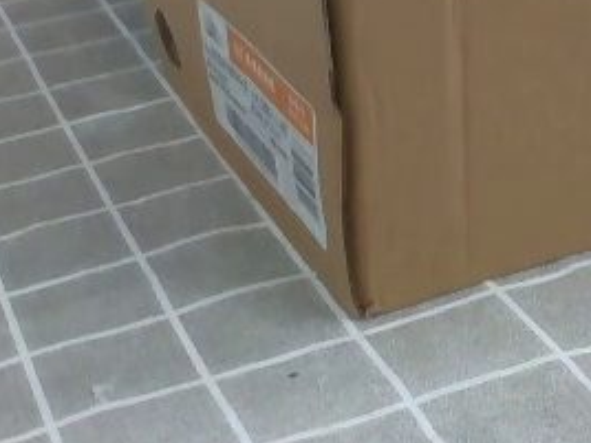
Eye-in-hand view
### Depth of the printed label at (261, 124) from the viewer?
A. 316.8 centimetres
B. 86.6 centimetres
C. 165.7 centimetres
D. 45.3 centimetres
D

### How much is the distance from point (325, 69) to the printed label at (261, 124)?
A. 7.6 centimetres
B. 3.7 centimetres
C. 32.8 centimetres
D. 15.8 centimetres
A

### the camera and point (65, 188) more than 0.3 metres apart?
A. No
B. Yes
B

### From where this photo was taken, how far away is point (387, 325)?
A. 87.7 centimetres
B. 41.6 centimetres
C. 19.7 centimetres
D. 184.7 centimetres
B

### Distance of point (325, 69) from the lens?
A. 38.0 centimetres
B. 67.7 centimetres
A

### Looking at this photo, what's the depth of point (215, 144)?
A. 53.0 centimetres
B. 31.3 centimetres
A

